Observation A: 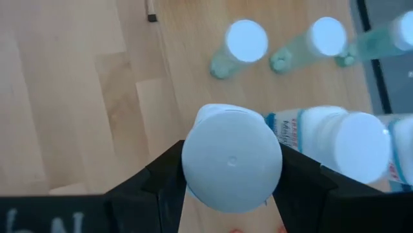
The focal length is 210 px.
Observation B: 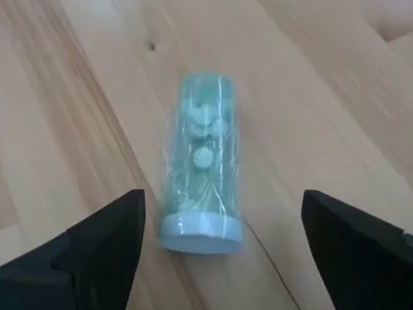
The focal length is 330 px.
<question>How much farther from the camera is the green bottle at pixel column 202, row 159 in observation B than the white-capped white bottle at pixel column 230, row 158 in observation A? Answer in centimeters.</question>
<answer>2.6</answer>
